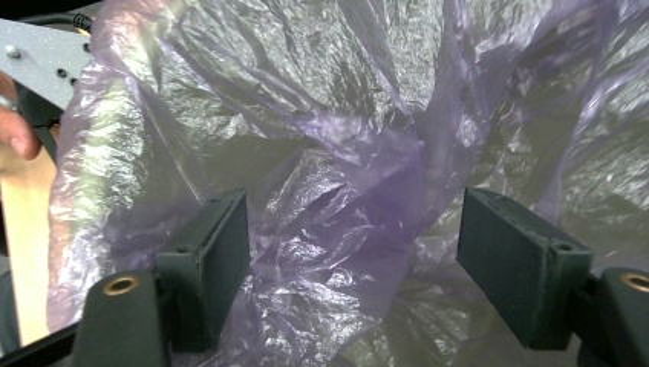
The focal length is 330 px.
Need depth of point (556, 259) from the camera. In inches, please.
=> Estimated at 2.6 in.
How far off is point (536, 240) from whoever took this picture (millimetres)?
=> I'd say 70 mm.
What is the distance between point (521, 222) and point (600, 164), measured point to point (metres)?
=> Somewhere around 0.093 m.
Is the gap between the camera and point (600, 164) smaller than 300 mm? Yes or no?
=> yes
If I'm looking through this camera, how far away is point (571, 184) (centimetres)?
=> It's about 14.4 cm away.
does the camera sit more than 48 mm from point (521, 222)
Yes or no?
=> yes
